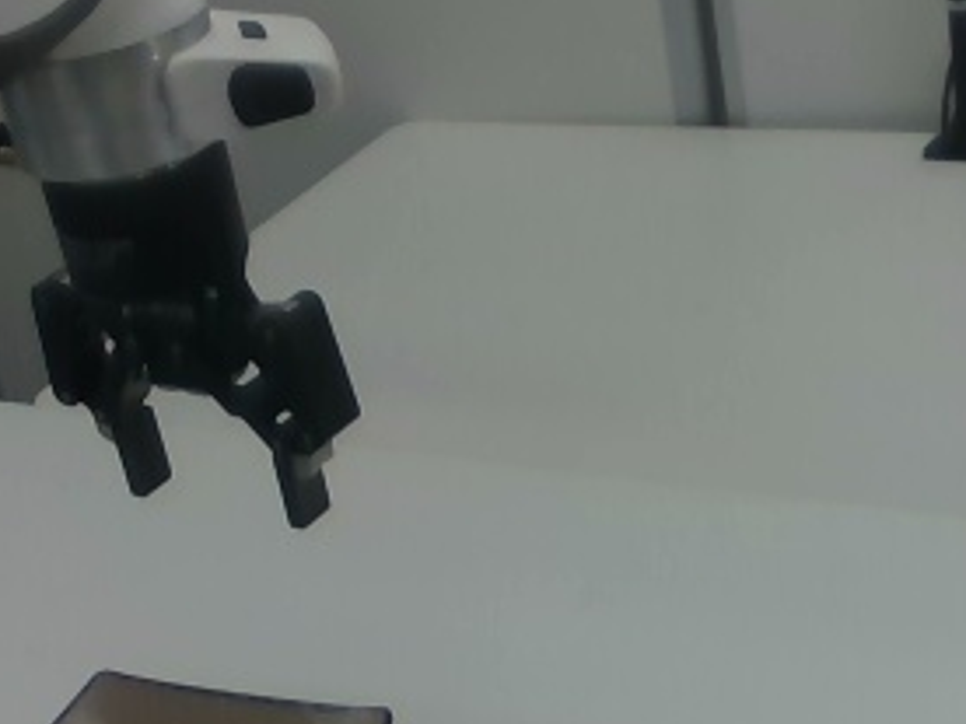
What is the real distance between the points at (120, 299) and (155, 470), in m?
0.13
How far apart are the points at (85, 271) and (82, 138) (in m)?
0.06
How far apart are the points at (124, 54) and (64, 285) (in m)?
0.15
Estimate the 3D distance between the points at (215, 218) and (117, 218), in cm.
4.0
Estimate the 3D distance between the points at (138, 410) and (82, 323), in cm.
4.8
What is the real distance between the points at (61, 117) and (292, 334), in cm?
12.1
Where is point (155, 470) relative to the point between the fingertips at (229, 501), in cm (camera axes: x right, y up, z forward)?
-3.6, 1.5, 2.0
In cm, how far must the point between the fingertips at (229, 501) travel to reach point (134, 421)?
5.6
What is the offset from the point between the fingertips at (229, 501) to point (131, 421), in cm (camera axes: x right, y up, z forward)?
-4.4, 3.6, 0.3
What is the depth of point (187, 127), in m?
0.81
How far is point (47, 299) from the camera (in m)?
0.91
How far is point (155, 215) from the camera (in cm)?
82.5
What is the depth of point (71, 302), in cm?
91.1
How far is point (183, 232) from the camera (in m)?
0.83
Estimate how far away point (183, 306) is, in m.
0.86
